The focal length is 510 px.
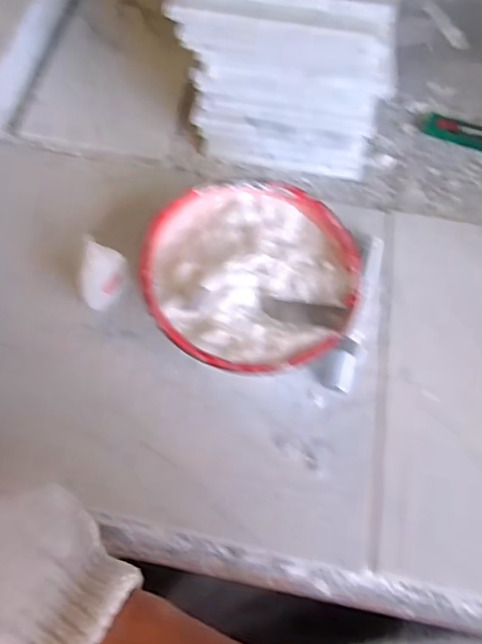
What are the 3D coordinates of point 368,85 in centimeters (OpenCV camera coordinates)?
(10.0, -19.0, 41.5)

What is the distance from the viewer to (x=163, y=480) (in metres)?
0.375

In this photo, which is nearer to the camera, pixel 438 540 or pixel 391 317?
pixel 438 540

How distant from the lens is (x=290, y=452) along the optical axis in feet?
1.298

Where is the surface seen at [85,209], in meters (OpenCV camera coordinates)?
(-0.147, -0.106, 0.461)

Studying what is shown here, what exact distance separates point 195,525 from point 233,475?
0.146ft

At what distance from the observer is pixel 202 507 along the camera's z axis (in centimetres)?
38.0

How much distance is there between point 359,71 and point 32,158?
312 mm

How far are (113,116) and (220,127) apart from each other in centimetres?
12.5

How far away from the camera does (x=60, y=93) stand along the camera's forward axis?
0.514 m

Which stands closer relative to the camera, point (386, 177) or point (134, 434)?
point (134, 434)

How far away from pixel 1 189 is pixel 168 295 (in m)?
0.212

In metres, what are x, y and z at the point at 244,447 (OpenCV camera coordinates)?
(0.001, 0.093, 0.393)

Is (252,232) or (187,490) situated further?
(252,232)

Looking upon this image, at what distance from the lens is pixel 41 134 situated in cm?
49.3

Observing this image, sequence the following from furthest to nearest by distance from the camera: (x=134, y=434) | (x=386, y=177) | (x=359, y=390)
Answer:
(x=386, y=177)
(x=359, y=390)
(x=134, y=434)

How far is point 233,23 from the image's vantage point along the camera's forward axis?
37.8cm

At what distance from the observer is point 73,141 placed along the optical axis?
0.496 meters

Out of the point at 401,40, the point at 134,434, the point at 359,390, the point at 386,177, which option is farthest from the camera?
the point at 401,40

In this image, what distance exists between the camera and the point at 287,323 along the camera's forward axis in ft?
1.290

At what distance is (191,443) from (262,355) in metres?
0.085

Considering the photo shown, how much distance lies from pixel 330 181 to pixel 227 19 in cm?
18.9

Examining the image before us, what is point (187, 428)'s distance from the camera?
38.7cm
